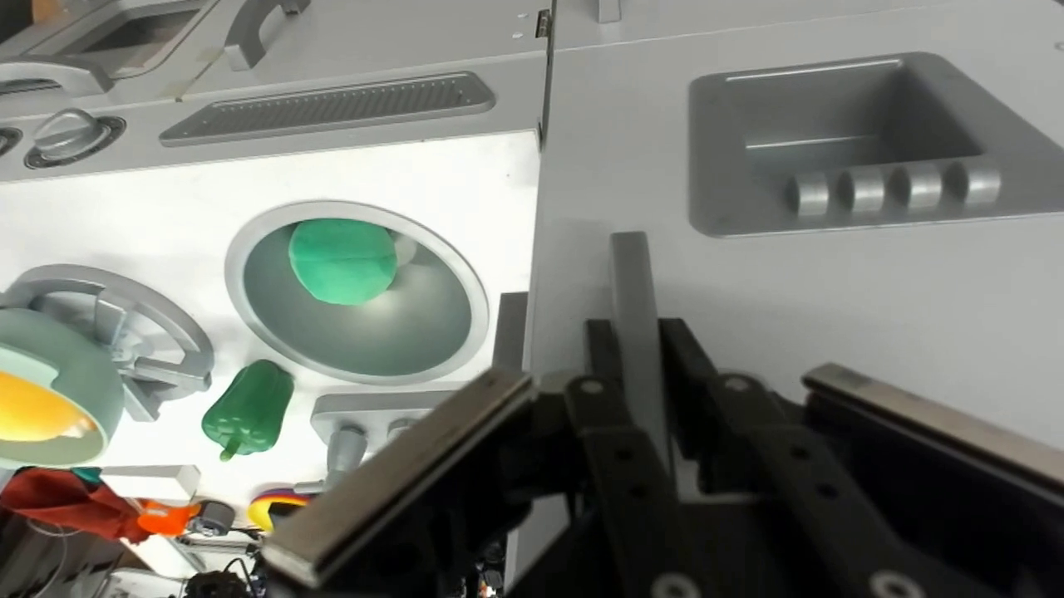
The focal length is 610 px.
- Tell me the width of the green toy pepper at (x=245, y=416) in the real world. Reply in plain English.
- The width across the green toy pepper at (x=245, y=416) works out to 0.044 metres.
